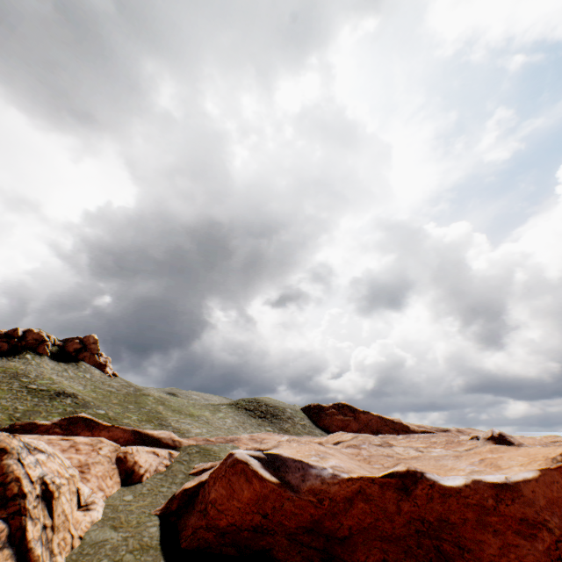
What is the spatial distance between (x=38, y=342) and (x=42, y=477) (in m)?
53.7

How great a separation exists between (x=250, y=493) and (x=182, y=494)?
6.60m

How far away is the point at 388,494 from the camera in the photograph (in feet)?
52.2

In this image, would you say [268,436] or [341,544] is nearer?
[341,544]

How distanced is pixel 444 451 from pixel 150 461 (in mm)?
27472

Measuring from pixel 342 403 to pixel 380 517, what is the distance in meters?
49.3

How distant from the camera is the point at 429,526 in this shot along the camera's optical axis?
1532 centimetres

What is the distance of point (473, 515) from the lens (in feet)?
47.2

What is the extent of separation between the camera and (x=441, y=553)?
15.2 metres

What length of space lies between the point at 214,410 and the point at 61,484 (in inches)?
1674

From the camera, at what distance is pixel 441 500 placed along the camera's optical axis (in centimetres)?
1502

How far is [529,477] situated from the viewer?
14.5 metres

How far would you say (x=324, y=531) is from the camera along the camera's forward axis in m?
16.3

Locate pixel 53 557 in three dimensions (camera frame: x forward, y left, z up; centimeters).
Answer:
(1443, 1170, -1418)

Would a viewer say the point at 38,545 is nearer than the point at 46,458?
Yes

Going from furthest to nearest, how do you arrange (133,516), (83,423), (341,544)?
1. (83,423)
2. (133,516)
3. (341,544)

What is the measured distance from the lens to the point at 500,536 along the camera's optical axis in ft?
45.8

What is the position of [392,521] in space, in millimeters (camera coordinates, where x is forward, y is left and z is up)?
(15781, -6288, -13488)

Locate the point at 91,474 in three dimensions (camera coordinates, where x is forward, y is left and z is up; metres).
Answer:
(21.73, 14.64, -14.98)

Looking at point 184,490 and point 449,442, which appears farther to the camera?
point 449,442

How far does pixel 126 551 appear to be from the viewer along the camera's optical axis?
53.1 ft

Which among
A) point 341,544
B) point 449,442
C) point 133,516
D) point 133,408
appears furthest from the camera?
point 133,408

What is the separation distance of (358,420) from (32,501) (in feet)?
184
